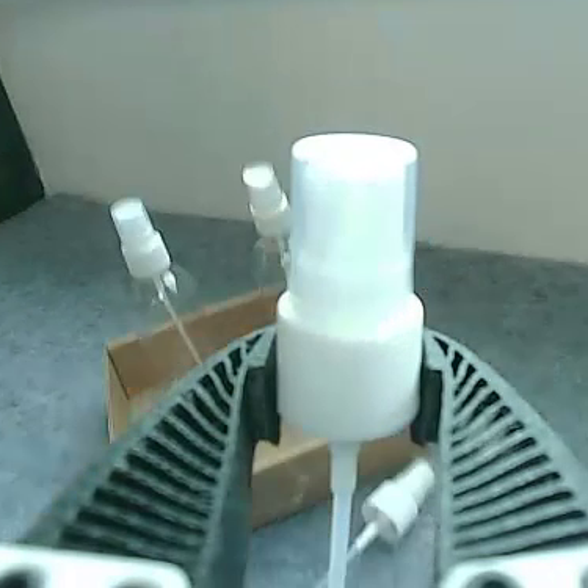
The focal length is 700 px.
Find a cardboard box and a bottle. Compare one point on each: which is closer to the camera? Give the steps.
Cardboard box: at (145, 364), depth ≈ 45.3 cm
Bottle: at (162, 286), depth ≈ 39.5 cm
Comparison: 39.5 < 45.3
Answer: bottle
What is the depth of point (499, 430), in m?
0.10
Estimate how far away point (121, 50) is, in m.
0.63
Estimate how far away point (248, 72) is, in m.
0.57
